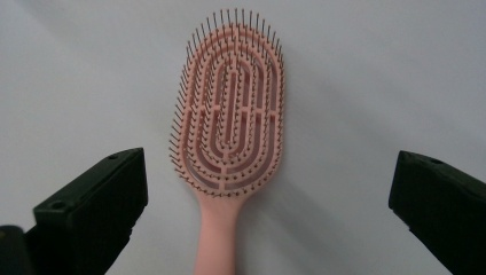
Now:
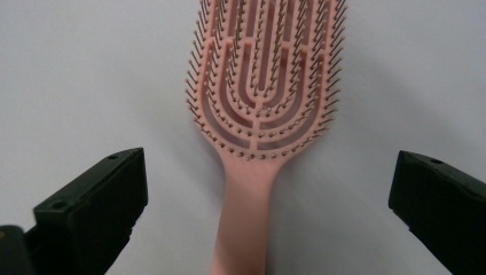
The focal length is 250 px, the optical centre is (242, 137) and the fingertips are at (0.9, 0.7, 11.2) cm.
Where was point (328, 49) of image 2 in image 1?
[277, 110]
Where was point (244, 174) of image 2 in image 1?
[215, 209]
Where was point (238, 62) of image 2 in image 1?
[210, 123]
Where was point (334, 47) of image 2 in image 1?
[281, 108]
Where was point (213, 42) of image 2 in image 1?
[191, 110]
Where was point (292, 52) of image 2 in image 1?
[249, 114]
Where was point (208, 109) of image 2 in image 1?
[187, 161]
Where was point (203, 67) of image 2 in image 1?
[184, 128]
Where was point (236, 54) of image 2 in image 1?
[208, 118]
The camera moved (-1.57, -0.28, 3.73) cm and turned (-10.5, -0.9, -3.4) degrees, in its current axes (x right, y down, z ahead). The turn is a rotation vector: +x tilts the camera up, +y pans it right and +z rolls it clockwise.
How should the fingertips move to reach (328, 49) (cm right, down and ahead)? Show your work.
Same point in image 1: (277, 110)
Lens distortion: small
Without the rotation = (277, 110) rotated by (10.5, 0.9, 3.4) degrees = (285, 64)
Disparity in x = 285 − 328 = -43 px
Pixels from centre = 285 − 242 = 43 px
Depth = (focal length × move right − pixels from centre × move ahead) / disparity = (250 × (-1.57) − 43 × 3.73) / (-43) = (-392.5 − 160.39) / (-43) = -552.89 / (-43) = 12.9 cm
Right of the camera = (x − centre x) × depth / focal length = (328 − 242) × 12.9 / 250 = 4.4 cm
Down from the camera = (y − centre y) × depth / focal length = (49 − 137) × 12.9 / 250 = -4.5 cm
Offset = (right, down, depth) − fingertips = (4.4, -4.5, 12.9) − (0.9, 0.7, 11.2) = (3.5, -5.2, 1.7) cm
Would closing now pinch that exact spot? no
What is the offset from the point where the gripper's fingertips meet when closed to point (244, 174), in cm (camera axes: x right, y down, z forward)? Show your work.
Same point in image 1: (215, 209)
Lens distortion: small
Without the rotation = (215, 209) rotated by (10.5, 0.9, 3.4) degrees = (217, 160)
Disparity in x = 217 − 244 = -27 px
Pixels from centre = 217 − 242 = -25 px
Depth = (focal length × move right − pixels from centre × move ahead) / disparity = (250 × (-1.57) − (-25) × 3.73) / (-27) = (-392.5 − (-93.25)) / (-27) = -299.25 / (-27) = 11.1 cm
Right of the camera = (x − centre x) × depth / focal length = (244 − 242) × 11.1 / 250 = 0.1 cm
Down from the camera = (y − centre y) × depth / focal length = (174 − 137) × 11.1 / 250 = 1.6 cm
Offset = (right, down, depth) − fingertips = (0.1, 1.6, 11.1) − (0.9, 0.7, 11.2) = (-0.8, 0.9, -0.1) cm
Would closing now pinch that exact spot? yes
